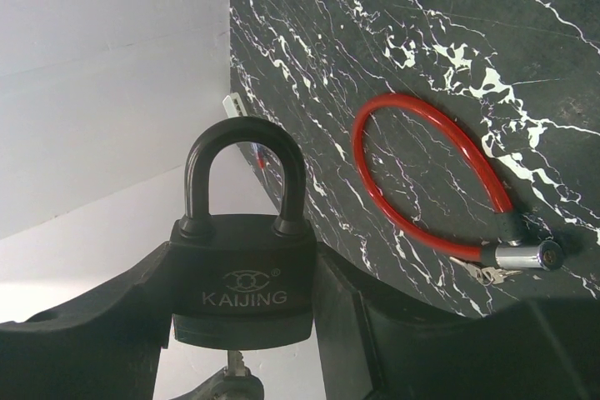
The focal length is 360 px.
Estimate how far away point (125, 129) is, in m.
0.794
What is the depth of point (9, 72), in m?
0.571
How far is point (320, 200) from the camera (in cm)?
64.8
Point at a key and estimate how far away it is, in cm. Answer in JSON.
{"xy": [236, 370], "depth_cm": 17.4}
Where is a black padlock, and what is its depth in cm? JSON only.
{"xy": [241, 258], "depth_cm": 12.7}
